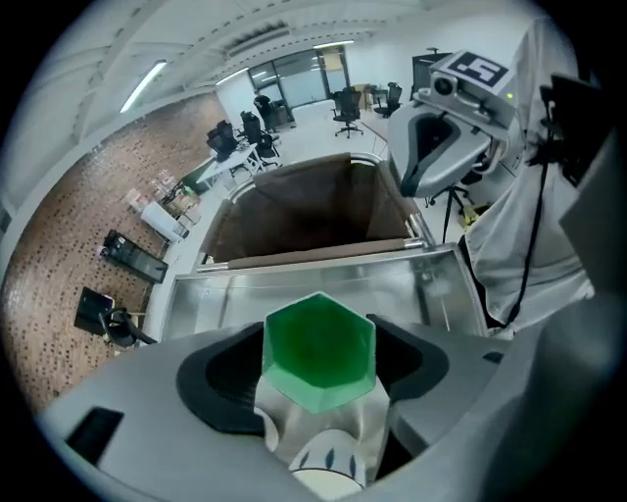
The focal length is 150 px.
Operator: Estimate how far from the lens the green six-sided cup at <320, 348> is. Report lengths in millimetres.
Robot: 96 millimetres
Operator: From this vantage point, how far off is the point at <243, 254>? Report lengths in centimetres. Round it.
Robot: 41 centimetres
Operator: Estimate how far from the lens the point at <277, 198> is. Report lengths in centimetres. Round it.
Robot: 42 centimetres
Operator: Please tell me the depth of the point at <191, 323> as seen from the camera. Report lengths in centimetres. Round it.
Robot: 22 centimetres
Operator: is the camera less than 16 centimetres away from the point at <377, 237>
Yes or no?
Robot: No
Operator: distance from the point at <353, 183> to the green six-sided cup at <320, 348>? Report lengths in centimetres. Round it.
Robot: 39 centimetres
